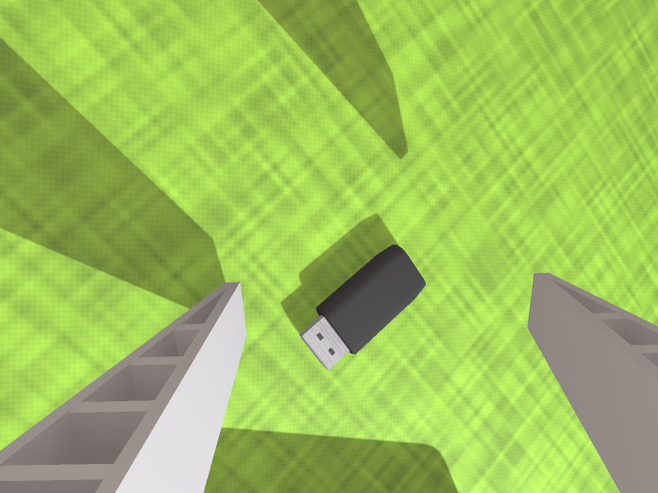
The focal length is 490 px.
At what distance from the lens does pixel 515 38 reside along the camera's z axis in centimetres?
17.6

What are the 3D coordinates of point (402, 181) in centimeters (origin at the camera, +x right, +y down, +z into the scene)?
(2.5, -2.1, 16.2)

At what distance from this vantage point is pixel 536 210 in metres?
0.18

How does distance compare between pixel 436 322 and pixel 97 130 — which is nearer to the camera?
pixel 97 130

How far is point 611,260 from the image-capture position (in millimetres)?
199

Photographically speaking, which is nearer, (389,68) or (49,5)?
(49,5)

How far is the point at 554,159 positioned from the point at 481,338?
7.4 cm

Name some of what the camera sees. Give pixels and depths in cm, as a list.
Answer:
- plug (363, 306): 14.9 cm

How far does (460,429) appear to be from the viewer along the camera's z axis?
0.576ft

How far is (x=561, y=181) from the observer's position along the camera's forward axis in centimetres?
18.8

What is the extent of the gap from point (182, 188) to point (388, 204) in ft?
0.21

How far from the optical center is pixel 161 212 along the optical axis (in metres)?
0.14

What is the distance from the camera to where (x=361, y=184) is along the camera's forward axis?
0.514 ft

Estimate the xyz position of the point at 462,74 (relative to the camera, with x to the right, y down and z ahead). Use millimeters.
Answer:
(46, -60, 169)

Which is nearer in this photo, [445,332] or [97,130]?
[97,130]

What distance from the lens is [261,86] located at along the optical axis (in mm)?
144

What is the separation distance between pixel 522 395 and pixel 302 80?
0.14 meters

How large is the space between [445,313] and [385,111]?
7.2 centimetres
